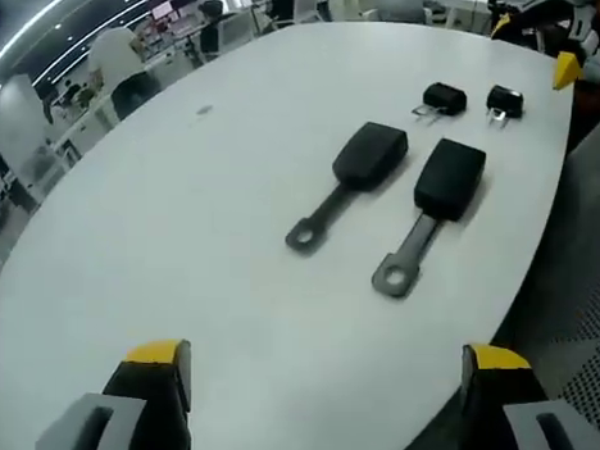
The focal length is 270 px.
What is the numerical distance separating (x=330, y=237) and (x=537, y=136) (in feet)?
0.950

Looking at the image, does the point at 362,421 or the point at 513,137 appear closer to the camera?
the point at 362,421

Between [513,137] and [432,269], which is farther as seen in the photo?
[513,137]

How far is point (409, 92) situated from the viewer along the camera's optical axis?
339 millimetres

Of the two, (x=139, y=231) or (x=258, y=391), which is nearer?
(x=258, y=391)

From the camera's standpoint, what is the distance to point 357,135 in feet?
0.843

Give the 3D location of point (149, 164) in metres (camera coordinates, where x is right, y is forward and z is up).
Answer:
(-0.266, 0.417, 0.101)

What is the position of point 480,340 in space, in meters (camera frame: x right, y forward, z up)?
(0.118, 0.141, -0.079)

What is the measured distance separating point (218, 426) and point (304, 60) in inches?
25.05

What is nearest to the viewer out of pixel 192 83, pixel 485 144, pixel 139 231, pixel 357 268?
pixel 357 268

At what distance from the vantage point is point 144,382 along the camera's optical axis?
70mm

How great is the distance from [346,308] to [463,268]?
0.093 m

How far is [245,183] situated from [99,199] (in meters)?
0.328

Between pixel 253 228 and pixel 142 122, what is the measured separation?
57.5 centimetres

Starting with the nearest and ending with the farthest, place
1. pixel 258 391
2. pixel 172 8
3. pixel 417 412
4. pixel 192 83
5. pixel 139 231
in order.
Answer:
pixel 417 412
pixel 258 391
pixel 139 231
pixel 192 83
pixel 172 8

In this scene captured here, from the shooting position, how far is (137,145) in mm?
498

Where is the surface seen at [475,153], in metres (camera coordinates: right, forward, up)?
(0.156, 0.201, 0.064)

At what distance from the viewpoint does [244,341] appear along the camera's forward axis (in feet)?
0.629

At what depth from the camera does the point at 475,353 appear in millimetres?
82

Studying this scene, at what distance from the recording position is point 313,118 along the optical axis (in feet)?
1.153

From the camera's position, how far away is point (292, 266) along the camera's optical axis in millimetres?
222

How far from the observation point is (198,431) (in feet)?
0.498

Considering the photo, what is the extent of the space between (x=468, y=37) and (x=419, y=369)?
0.734 metres
